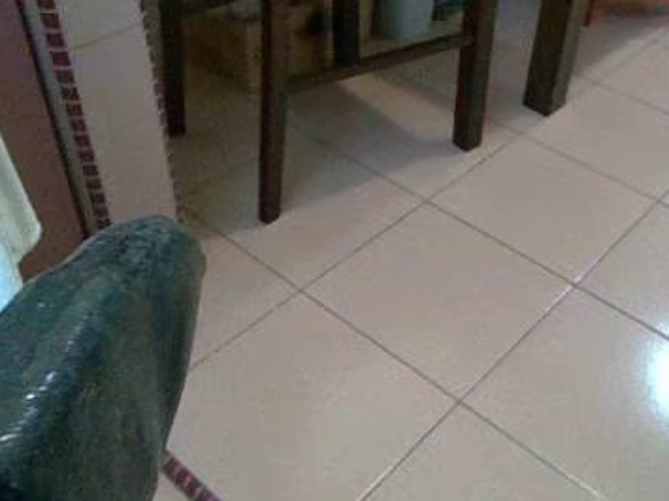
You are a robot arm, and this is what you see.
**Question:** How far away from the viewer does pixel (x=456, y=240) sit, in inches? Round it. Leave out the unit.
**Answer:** 46

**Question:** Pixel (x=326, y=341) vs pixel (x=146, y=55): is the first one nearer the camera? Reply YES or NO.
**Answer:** NO

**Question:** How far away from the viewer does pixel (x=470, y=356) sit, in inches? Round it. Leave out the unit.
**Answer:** 39

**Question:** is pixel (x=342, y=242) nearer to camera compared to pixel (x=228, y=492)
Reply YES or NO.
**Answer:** NO

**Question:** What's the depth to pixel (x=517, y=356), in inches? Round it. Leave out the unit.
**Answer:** 39

